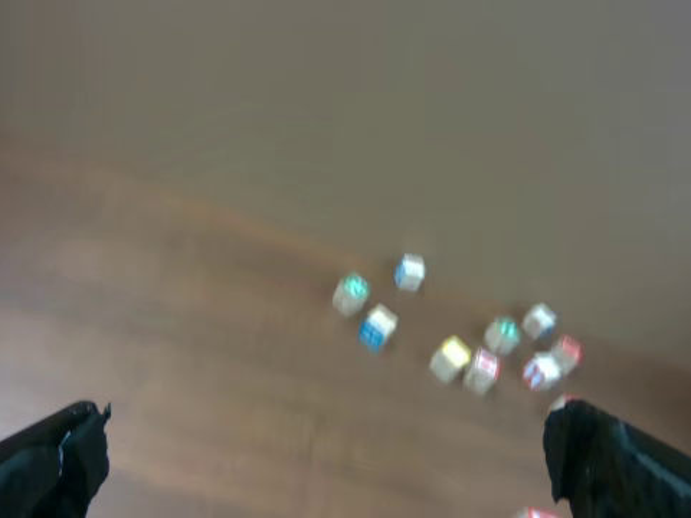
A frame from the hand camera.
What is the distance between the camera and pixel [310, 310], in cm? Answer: Somewhere near 56.9 cm.
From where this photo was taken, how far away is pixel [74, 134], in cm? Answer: Its depth is about 60.1 cm.
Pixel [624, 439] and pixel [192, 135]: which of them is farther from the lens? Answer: pixel [192, 135]
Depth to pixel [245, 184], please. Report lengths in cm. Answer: Its depth is about 63.4 cm.
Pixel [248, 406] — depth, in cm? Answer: Approximately 43.9 cm.
